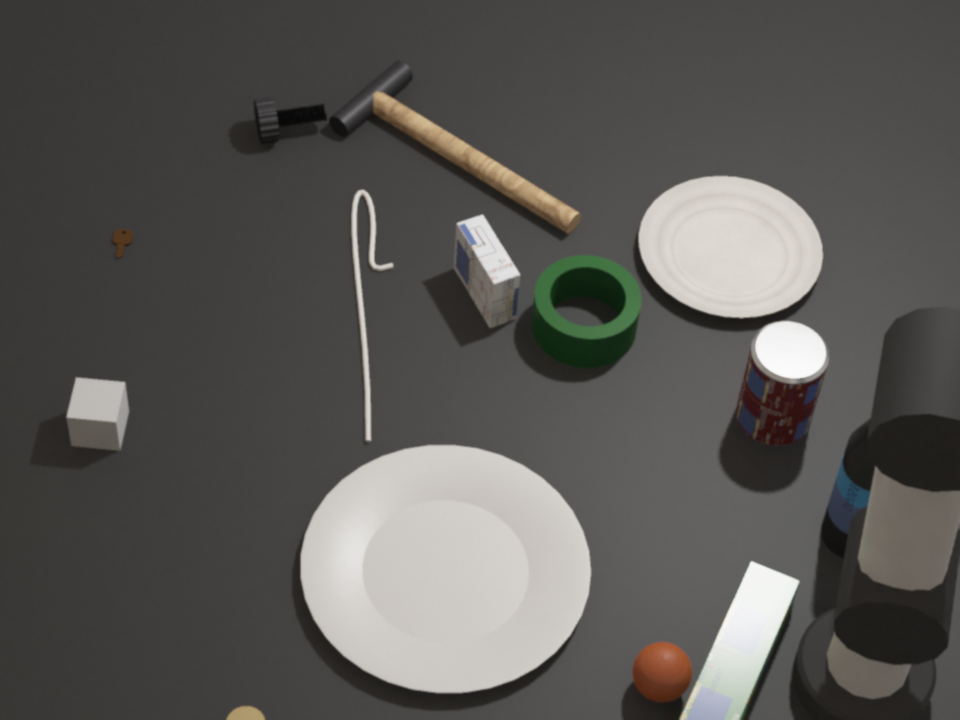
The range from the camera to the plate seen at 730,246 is 2.28 meters.
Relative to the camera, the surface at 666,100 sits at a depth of 2.41 meters.
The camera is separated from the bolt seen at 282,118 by 2.33 meters.
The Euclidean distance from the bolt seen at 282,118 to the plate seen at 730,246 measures 0.49 meters.
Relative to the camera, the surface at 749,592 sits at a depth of 1.99 meters.
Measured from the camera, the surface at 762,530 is 2.08 meters away.
